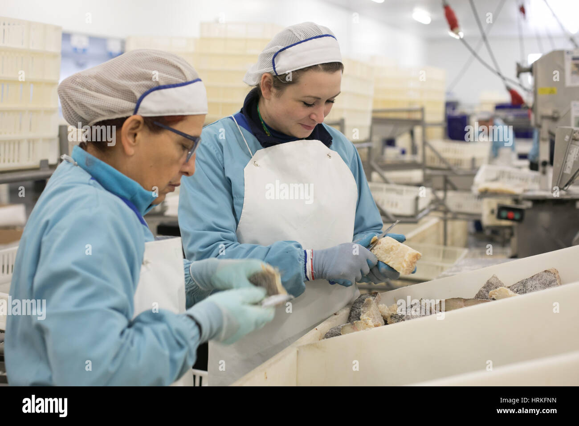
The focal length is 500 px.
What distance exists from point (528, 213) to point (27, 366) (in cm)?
358

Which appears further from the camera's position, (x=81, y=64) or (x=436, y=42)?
(x=436, y=42)

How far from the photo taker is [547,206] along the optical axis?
3617 mm

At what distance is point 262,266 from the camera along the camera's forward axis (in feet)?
3.97

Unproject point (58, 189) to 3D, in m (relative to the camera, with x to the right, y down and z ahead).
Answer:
(-0.45, -0.05, 0.97)

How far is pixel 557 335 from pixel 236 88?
125 inches

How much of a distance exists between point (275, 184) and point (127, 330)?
99 centimetres

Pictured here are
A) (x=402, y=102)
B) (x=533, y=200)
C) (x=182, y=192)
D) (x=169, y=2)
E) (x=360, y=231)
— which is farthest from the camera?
(x=169, y=2)

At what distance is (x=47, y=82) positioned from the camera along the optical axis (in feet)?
8.48

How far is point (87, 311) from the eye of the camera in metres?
0.83

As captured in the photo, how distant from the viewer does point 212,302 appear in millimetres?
1007

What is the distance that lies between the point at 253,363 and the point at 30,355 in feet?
3.10

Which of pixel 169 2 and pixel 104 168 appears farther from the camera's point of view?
pixel 169 2

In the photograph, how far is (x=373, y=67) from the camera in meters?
4.55

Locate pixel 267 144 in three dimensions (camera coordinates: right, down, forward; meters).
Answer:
(-0.08, -0.25, 1.82)

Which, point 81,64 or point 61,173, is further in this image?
point 81,64

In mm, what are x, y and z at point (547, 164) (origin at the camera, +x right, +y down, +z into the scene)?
(1894, -355, 3645)

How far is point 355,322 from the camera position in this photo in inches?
62.5

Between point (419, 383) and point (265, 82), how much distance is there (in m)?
1.14

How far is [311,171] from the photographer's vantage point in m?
1.84

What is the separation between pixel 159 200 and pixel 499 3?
12.5 meters

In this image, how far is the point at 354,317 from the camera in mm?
1758

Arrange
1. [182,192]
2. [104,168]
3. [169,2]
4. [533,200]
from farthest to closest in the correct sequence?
1. [169,2]
2. [533,200]
3. [182,192]
4. [104,168]
